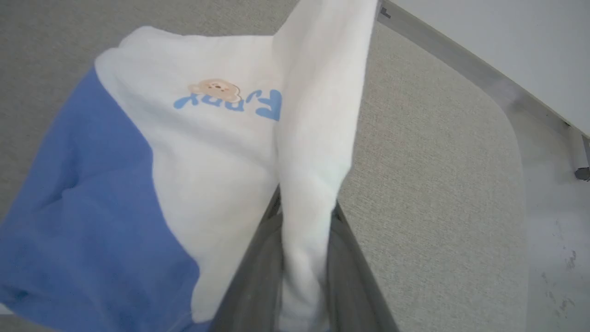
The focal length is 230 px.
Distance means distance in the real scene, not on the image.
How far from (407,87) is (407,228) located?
0.516ft

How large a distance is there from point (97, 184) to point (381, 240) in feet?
0.62

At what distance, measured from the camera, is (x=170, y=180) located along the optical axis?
0.405 feet

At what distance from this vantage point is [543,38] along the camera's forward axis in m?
0.67

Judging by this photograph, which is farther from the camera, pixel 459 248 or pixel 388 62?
pixel 388 62

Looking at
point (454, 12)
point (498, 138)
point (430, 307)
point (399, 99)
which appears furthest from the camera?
point (454, 12)

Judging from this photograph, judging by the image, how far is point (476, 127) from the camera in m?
0.28

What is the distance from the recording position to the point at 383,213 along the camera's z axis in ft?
0.62

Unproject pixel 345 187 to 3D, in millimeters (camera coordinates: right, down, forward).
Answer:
(42, 18, 186)

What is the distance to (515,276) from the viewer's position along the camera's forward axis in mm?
211

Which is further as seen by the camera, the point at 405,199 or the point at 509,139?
the point at 509,139

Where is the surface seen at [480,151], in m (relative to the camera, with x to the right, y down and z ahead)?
(0.216, -0.017, 0.260)

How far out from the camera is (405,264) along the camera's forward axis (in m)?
0.18

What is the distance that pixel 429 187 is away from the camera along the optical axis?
21.2cm

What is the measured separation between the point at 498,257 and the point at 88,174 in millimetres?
334

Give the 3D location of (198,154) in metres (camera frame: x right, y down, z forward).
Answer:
(-0.053, -0.006, 0.126)

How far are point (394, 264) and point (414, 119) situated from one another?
0.15 m

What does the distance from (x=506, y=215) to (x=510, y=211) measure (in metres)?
0.01

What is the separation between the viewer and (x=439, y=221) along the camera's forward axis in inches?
8.02

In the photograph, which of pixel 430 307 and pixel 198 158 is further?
pixel 430 307

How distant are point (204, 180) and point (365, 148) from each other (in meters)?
0.14

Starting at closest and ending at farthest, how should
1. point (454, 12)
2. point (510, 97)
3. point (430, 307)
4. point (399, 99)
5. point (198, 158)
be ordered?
1. point (198, 158)
2. point (430, 307)
3. point (399, 99)
4. point (454, 12)
5. point (510, 97)

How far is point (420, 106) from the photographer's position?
0.25 metres
